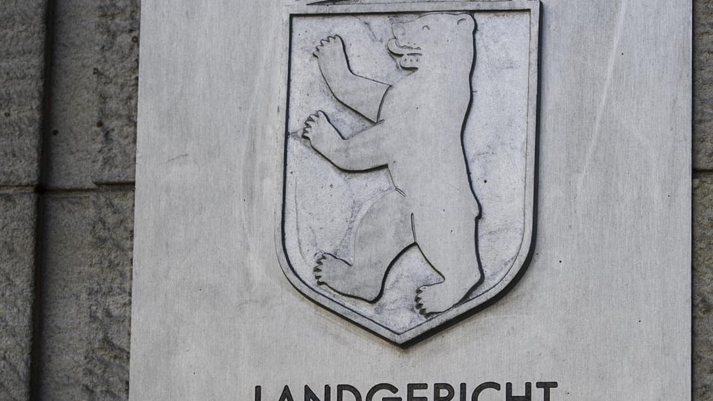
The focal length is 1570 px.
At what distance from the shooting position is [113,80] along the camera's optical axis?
3.49 meters

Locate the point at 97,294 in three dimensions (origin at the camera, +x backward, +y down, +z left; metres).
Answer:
(-3.40, 0.20, 0.55)

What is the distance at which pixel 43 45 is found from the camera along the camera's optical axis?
11.5ft

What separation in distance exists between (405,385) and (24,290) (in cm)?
85

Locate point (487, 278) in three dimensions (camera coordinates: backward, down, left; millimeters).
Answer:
(-3206, 159, -268)

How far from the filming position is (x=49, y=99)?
11.5ft

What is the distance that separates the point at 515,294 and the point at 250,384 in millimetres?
582

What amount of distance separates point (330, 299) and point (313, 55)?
0.53m

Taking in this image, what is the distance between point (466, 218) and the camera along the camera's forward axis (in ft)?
10.6

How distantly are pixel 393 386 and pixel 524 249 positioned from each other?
0.39 metres

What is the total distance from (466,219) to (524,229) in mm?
121

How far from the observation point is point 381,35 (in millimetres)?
3355

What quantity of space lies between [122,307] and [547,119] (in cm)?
99

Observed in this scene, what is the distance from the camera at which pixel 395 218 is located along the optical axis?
3.26 m

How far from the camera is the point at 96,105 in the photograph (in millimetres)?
3493

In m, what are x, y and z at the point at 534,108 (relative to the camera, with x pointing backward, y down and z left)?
(-3.25, -0.19, -0.37)

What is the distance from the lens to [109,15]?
3.51 m

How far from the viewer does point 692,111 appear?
3.24 meters
